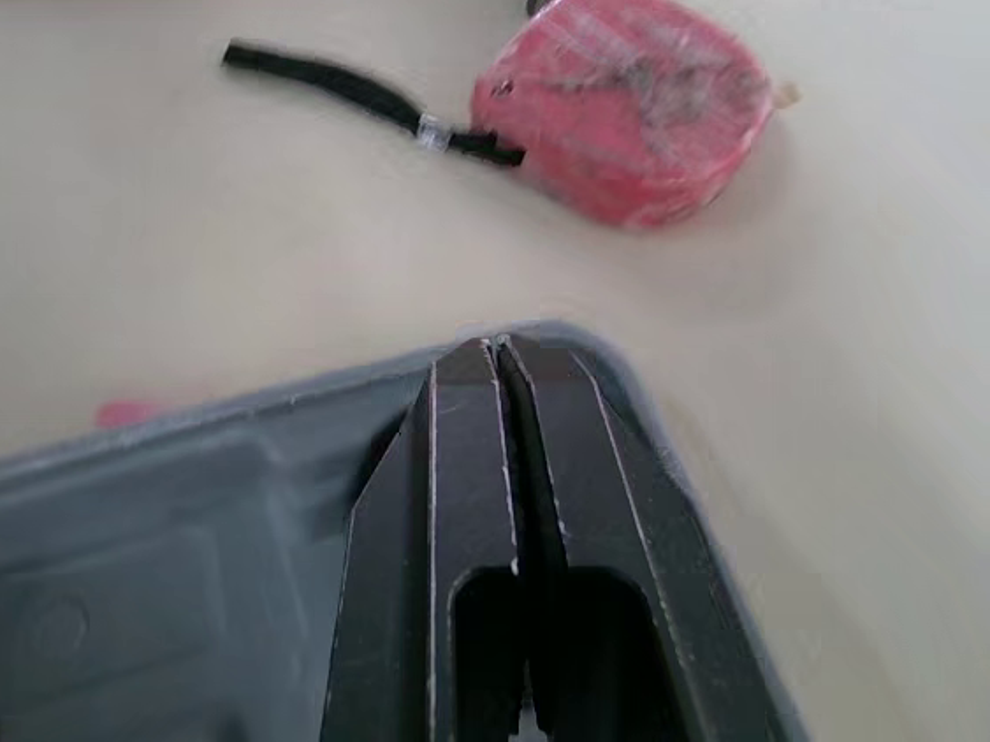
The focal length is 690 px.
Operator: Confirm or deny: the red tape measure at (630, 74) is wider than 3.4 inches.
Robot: Nope
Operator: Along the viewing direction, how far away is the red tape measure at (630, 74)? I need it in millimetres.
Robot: Measured from the camera, the red tape measure at (630, 74) is 144 millimetres away.
